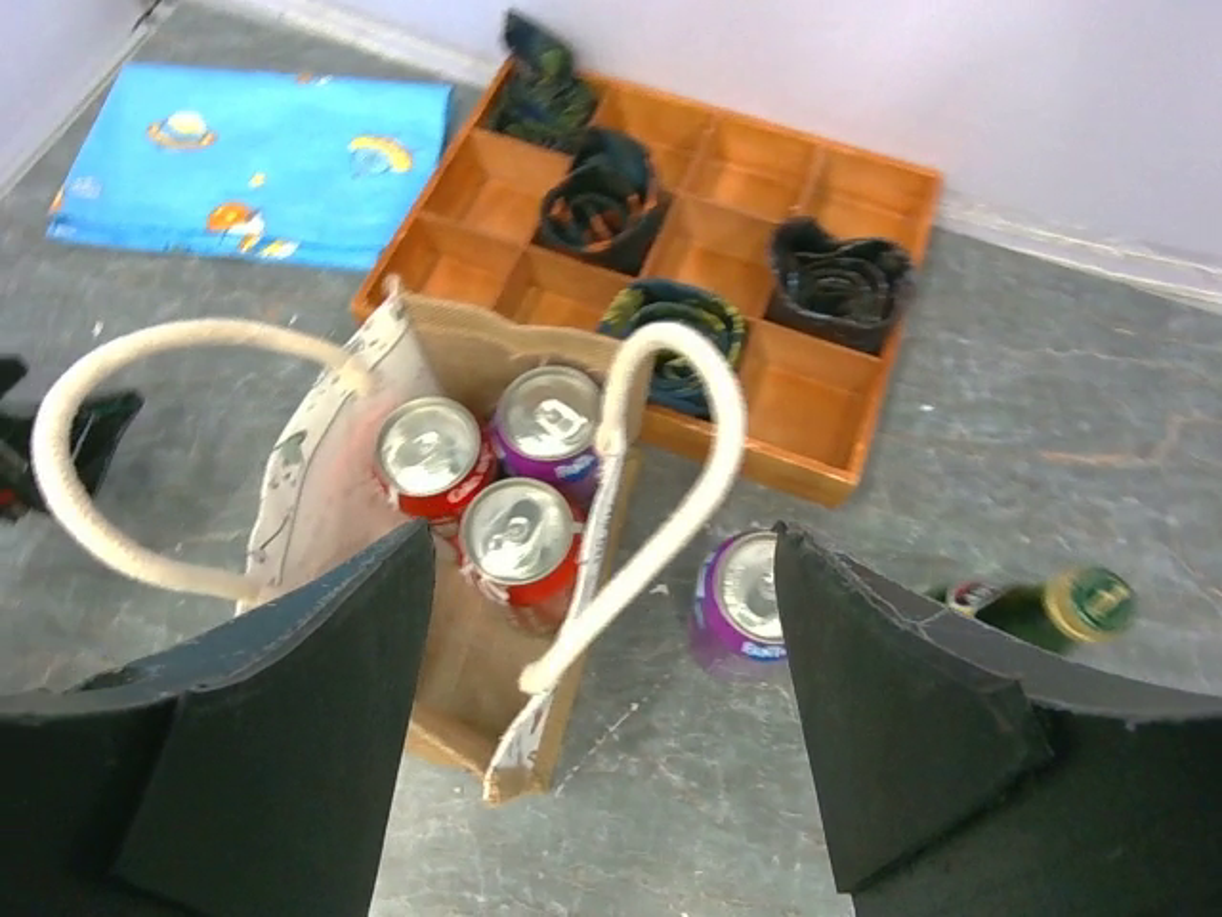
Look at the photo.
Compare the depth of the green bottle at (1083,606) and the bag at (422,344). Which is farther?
Of the green bottle at (1083,606) and the bag at (422,344), the camera is farther from the bag.

